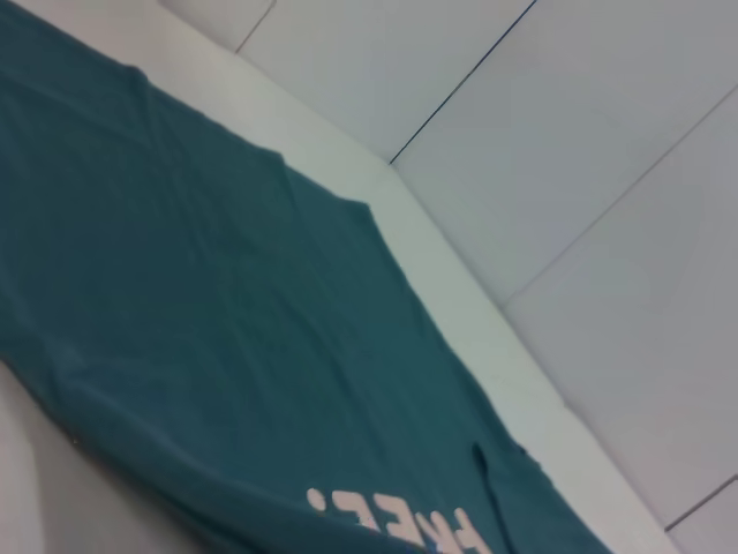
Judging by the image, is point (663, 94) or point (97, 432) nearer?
point (97, 432)

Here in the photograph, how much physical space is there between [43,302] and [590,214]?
2.881ft

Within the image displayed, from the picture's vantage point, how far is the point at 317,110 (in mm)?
1189

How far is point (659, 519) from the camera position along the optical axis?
0.878 m

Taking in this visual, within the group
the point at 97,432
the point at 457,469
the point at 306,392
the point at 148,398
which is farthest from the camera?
the point at 457,469

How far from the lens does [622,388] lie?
95.4 centimetres

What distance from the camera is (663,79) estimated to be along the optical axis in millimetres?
1048

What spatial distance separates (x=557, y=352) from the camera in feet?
3.367

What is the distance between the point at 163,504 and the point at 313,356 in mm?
214

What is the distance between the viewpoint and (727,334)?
0.894 m

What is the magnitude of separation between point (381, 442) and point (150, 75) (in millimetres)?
441

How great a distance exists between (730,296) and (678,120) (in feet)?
0.896

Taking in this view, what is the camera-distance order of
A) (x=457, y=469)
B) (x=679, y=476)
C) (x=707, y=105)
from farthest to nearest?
(x=707, y=105) > (x=679, y=476) > (x=457, y=469)

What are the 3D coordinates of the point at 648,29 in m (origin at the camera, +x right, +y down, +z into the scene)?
(0.439, -0.386, 1.086)

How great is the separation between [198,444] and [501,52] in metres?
1.081

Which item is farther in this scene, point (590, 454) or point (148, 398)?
point (590, 454)

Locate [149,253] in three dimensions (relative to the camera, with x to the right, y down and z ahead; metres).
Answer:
(-0.135, -0.018, 0.448)

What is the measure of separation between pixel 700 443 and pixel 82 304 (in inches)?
30.85

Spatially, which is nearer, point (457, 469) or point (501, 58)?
point (457, 469)

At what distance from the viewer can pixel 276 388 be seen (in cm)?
43.7

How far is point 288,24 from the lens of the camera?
106.5 cm

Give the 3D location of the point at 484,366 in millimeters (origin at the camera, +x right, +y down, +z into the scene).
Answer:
(144, 99, 823)

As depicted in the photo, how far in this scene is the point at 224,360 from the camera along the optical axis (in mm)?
417
